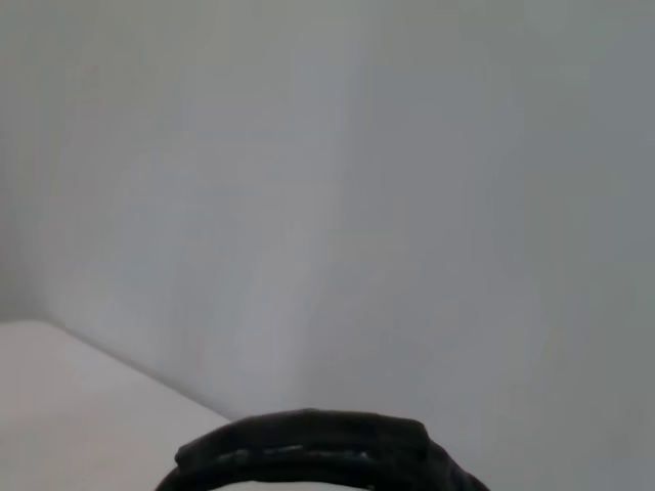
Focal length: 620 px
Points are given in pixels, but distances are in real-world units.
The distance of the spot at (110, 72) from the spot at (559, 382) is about 20.5 inches.
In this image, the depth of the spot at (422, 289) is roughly 18.3 inches.
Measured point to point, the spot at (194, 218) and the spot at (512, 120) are 12.8 inches apart.
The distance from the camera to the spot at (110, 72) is 25.4 inches.
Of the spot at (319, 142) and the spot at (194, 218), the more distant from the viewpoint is the spot at (194, 218).
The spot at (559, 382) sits 16.2 inches from the camera.
